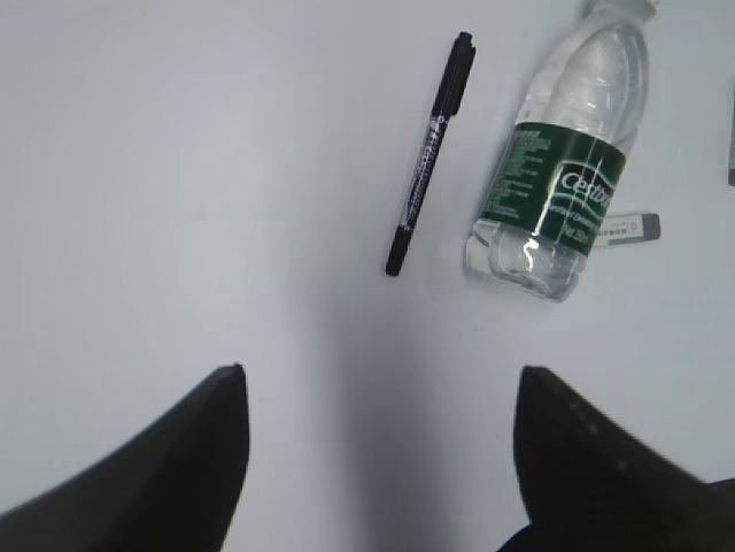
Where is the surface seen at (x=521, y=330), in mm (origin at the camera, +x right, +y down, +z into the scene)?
(89, 44, 329)

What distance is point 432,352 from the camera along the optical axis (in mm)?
326

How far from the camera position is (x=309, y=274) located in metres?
0.32

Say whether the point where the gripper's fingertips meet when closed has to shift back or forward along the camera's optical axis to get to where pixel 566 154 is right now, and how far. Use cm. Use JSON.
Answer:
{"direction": "forward", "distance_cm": 14.5}

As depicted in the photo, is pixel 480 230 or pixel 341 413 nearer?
pixel 480 230

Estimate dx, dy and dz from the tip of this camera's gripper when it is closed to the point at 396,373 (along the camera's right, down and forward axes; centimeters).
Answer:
(1.4, 3.6, 20.5)

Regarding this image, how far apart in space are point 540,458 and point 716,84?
30.9 centimetres

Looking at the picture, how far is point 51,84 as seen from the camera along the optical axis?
0.30m

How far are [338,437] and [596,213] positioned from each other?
18.6 cm

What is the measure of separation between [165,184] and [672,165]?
28.5 cm

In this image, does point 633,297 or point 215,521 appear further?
point 633,297

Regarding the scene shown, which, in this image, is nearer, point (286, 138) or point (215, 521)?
point (215, 521)

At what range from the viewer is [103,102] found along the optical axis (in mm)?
300

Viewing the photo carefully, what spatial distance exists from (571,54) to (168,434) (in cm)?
26.0

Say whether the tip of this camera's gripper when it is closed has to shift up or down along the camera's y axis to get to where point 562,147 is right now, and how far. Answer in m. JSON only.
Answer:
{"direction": "up", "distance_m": 0.082}

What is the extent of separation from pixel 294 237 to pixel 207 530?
22.5 cm

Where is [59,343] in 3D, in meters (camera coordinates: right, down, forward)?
(-0.167, 0.048, 0.309)

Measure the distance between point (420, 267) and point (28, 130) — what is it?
0.726ft

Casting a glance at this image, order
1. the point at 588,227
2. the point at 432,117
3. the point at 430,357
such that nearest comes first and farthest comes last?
the point at 588,227, the point at 432,117, the point at 430,357

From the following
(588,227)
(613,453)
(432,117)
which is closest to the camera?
(613,453)

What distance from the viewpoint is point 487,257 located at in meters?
0.28

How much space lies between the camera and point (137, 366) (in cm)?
31.3

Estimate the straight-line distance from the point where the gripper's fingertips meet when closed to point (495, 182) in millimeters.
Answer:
196

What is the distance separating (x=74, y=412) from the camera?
0.31 m

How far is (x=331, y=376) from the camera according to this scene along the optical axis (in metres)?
0.32

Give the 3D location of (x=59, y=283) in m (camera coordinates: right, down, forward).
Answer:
(-0.166, 0.015, 0.306)

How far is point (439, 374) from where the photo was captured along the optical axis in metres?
0.33
